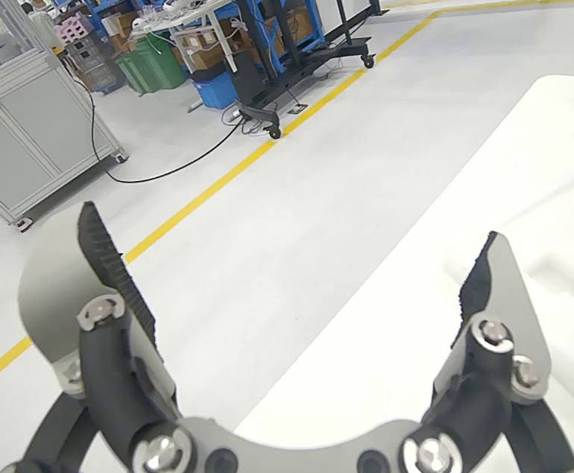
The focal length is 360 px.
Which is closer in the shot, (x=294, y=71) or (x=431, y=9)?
(x=294, y=71)

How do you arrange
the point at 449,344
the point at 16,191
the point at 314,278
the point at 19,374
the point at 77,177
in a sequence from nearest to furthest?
the point at 449,344 < the point at 314,278 < the point at 19,374 < the point at 16,191 < the point at 77,177

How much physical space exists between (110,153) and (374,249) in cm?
228.4

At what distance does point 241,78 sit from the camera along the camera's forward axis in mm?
2240

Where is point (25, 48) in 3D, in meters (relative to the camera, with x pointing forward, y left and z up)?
(2.235, 1.712, 1.228)

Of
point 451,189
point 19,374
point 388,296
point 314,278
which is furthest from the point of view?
point 19,374

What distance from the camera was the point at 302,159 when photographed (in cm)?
194.1

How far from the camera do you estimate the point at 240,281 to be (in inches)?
56.82

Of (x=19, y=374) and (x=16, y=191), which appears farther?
(x=16, y=191)

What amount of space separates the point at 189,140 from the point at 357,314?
8.385 feet

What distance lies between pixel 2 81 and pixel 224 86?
4.869ft

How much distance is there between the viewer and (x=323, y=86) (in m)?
2.552

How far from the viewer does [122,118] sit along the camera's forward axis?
12.303 ft

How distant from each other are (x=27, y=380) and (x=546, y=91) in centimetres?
194.8

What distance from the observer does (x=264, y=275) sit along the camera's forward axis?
1419mm

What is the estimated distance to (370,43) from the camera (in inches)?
112.59

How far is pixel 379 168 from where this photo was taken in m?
1.641

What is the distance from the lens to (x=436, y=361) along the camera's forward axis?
351 millimetres

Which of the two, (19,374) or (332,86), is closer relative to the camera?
(19,374)

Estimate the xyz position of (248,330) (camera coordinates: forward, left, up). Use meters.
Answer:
(1.260, 0.132, -0.324)

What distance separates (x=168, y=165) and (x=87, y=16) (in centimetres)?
379.2

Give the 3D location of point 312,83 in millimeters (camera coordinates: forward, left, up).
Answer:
(2664, -196, 1171)

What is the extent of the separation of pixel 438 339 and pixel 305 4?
10.798 ft
